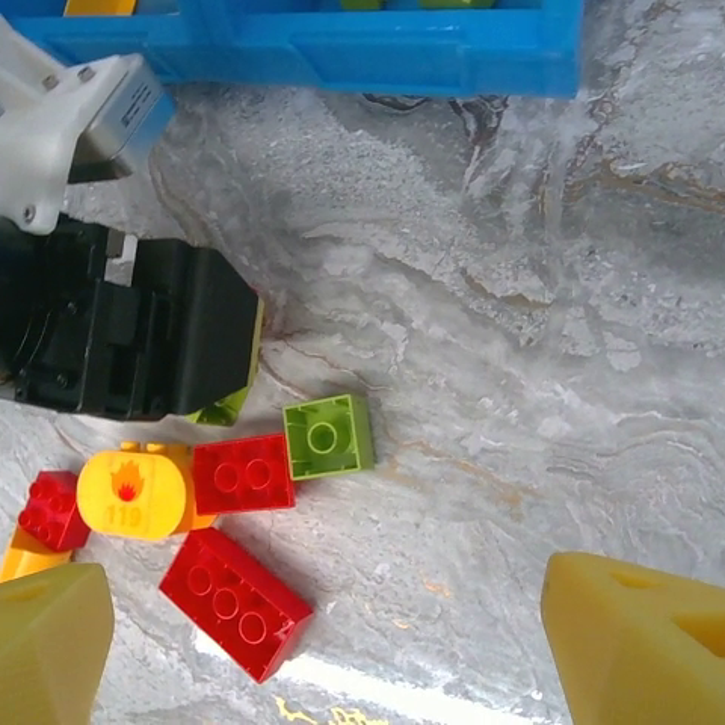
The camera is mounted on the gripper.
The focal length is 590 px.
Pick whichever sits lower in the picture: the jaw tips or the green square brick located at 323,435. In the picture, the jaw tips appear lower than the green square brick located at 323,435.
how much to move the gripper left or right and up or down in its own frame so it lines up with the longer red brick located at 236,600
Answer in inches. To center the longer red brick located at 236,600 on the tool axis, the gripper moves 1.4in left and 5.0in down.
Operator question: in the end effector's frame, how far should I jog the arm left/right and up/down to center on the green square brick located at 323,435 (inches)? It's 0.1in right and 2.5in down in the gripper's frame.
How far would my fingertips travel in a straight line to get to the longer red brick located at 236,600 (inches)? 6.9in, roughly.
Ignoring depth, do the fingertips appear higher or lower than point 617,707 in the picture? The fingertips are higher in the picture.
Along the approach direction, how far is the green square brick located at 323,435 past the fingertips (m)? About 0.145m, forward only.
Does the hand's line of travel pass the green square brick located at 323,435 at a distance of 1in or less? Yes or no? No.
